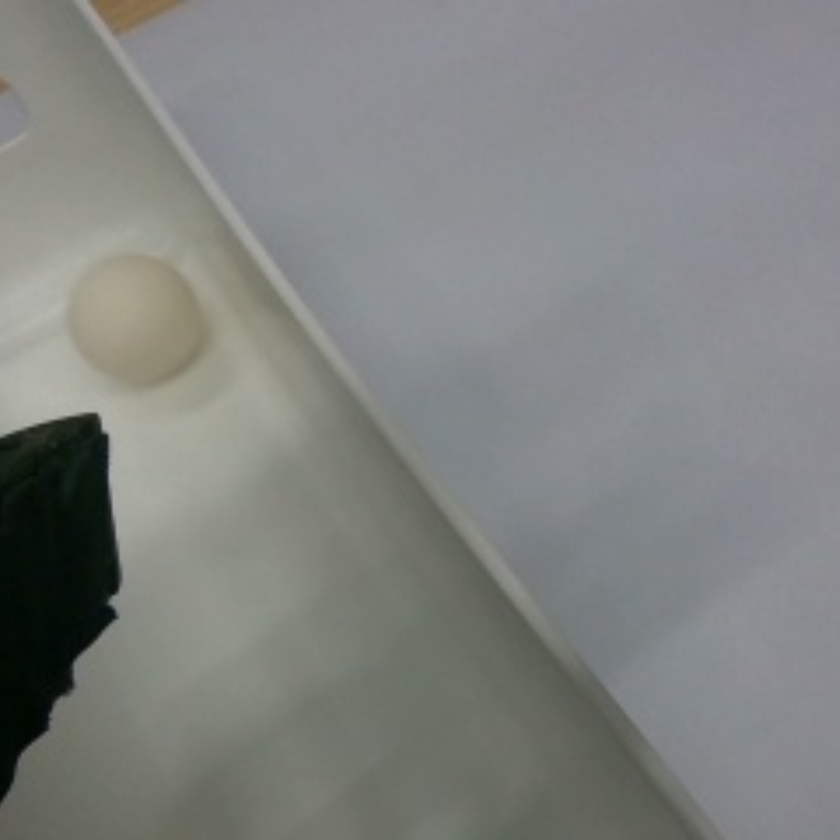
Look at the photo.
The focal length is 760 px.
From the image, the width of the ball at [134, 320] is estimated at 4.2 centimetres.
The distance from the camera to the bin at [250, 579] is 22.6 centimetres.
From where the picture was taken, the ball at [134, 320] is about 23.6 centimetres away.
